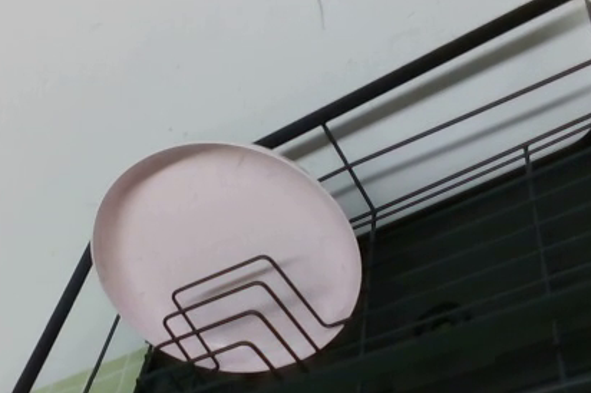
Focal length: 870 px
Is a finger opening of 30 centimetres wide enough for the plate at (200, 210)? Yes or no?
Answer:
yes
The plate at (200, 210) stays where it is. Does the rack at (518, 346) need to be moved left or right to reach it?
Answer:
left
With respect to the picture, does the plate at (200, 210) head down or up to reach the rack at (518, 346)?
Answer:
down
